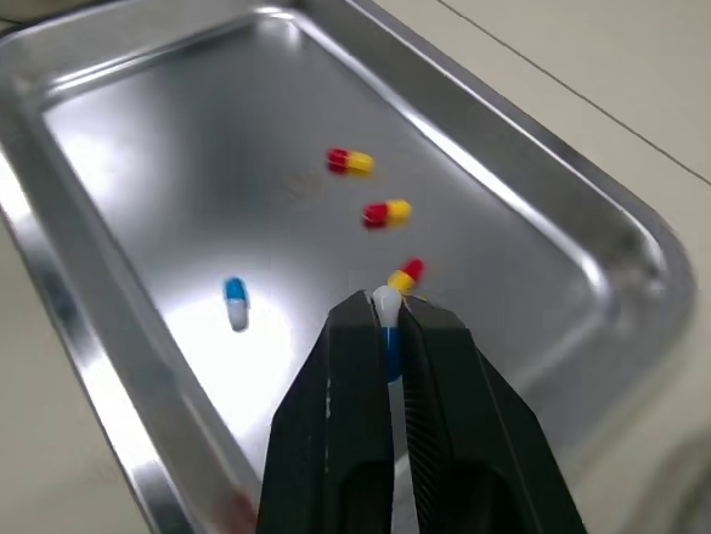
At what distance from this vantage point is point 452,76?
23.5cm

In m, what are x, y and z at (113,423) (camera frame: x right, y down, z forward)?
(-0.075, 0.049, 0.144)

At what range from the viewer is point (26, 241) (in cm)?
17.8

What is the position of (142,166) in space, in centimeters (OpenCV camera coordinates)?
(-10.7, -5.0, 23.4)

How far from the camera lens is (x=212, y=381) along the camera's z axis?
0.177m

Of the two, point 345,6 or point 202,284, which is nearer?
point 202,284

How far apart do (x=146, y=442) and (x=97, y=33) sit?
0.245 m

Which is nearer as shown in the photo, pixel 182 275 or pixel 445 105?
pixel 182 275

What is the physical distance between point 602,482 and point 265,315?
137mm

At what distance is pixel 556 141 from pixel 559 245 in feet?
0.157

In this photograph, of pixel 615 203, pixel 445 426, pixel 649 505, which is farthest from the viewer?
pixel 615 203

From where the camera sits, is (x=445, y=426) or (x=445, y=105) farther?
(x=445, y=105)

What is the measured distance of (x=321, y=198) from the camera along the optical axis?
0.229m

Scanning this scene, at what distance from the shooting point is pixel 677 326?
173 mm

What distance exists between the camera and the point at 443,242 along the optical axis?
0.714ft

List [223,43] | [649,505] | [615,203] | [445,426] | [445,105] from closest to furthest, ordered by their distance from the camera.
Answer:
[445,426] < [649,505] < [615,203] < [445,105] < [223,43]

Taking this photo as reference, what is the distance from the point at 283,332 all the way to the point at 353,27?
184 millimetres

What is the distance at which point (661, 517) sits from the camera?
0.155 metres

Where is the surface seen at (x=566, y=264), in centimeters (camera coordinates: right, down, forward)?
(9.3, -0.1, 20.8)

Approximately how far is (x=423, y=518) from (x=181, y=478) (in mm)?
99

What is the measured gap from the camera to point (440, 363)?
71mm

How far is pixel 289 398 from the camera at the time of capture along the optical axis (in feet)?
0.234

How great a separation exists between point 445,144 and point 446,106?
19mm
